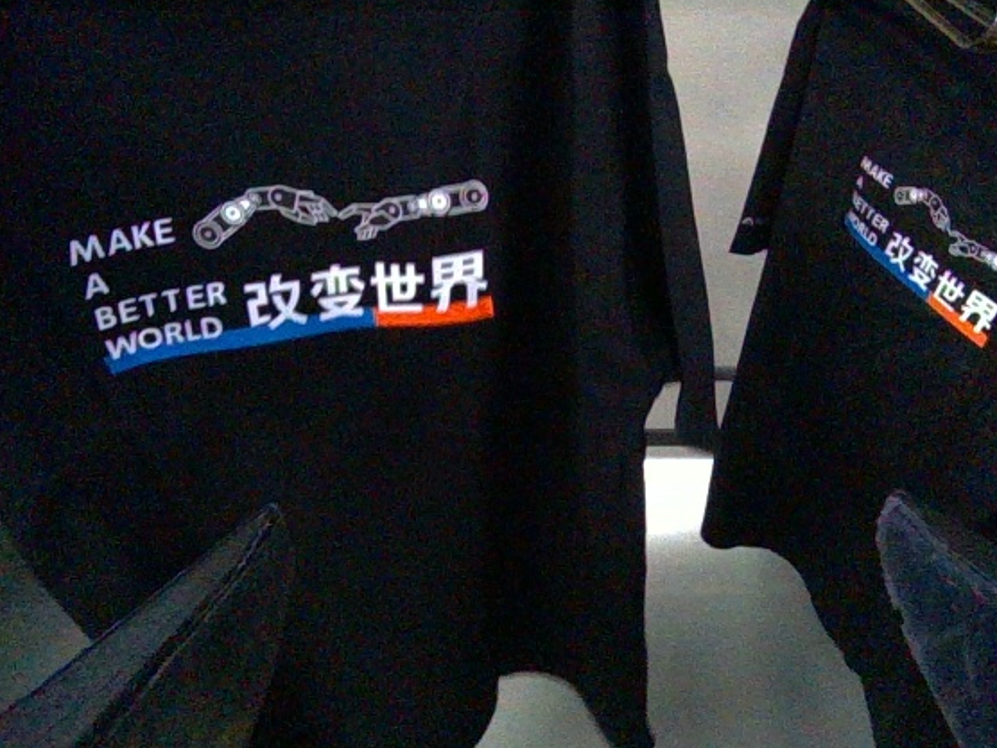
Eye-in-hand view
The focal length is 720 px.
The separation between the fingertips and the clothes near (294, 133) measures 328 millimeters.
